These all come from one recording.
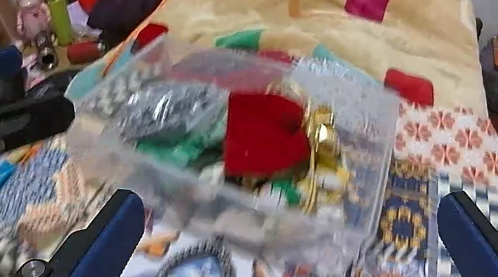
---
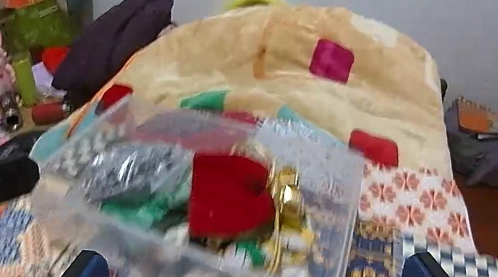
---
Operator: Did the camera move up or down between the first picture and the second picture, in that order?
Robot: Up
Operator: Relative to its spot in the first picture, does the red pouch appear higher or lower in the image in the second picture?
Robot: Lower
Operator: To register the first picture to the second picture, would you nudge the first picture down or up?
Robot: Down
